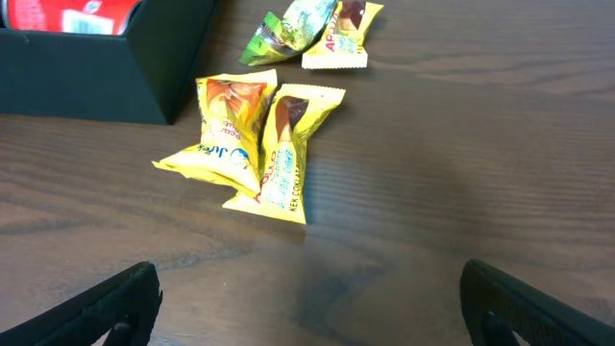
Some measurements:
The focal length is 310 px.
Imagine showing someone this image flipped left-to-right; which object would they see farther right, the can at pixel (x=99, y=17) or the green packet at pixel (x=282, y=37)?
The can
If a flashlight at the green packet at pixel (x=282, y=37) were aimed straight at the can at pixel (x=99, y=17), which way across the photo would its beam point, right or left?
Left
